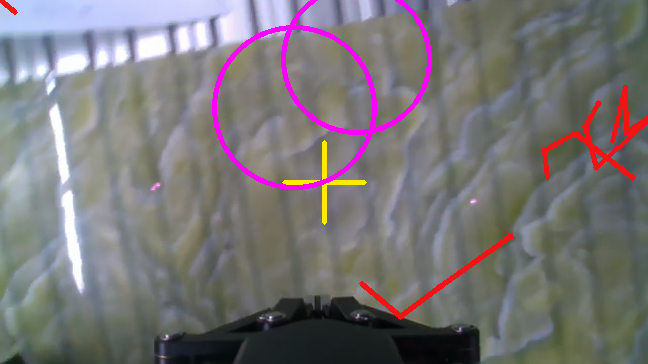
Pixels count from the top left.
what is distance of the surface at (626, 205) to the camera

About 17.0 inches

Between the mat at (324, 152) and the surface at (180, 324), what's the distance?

About 8.7 inches

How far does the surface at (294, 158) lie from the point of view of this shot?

About 17.2 inches

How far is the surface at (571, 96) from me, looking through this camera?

About 16.8 inches

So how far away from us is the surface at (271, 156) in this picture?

About 17.3 inches

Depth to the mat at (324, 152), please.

About 17.2 inches

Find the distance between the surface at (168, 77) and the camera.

About 17.1 inches

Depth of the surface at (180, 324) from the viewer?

About 17.8 inches

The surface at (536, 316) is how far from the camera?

About 17.4 inches

